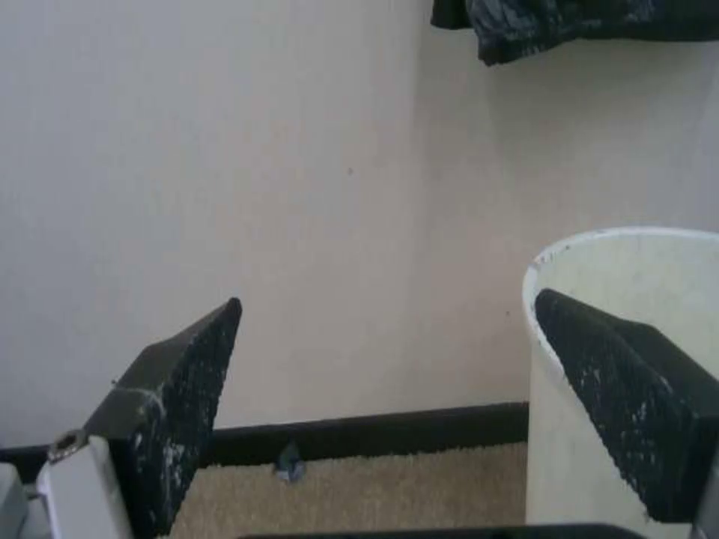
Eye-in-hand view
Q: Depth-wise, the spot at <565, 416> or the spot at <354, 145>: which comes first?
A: The spot at <565, 416>.
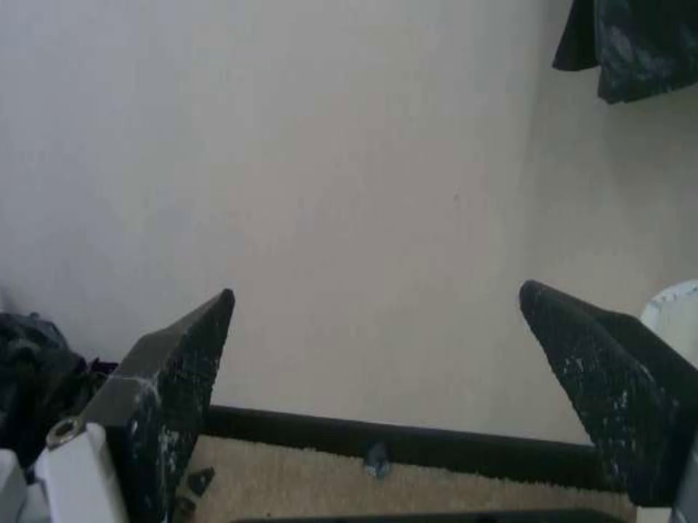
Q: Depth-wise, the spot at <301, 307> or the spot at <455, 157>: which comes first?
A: The spot at <455, 157>.
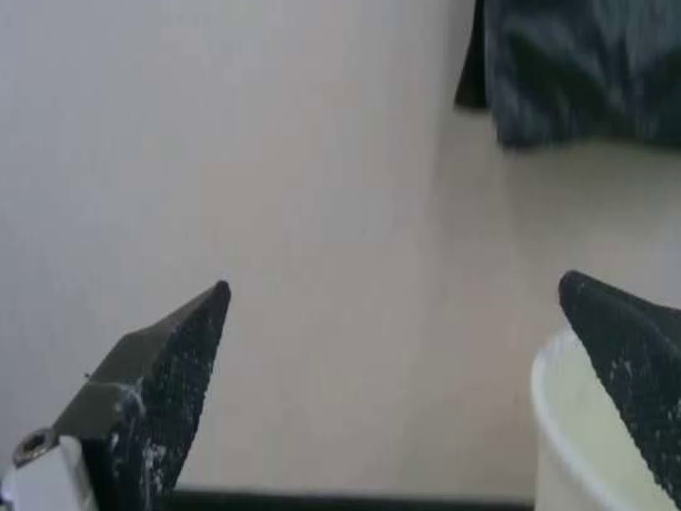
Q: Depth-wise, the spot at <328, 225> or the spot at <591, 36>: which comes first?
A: The spot at <591, 36>.
